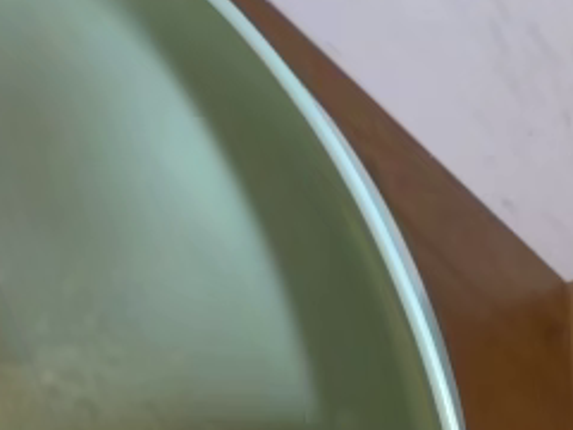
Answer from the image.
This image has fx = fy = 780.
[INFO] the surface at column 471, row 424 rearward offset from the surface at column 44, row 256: 0.512 meters
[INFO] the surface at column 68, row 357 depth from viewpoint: 0.131 meters
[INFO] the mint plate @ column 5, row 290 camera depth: 0.135 meters
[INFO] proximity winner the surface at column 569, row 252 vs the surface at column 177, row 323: the surface at column 177, row 323
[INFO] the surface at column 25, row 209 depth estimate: 0.133 meters
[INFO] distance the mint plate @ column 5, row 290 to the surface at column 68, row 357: 0.015 meters
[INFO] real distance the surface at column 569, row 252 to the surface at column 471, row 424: 0.306 meters
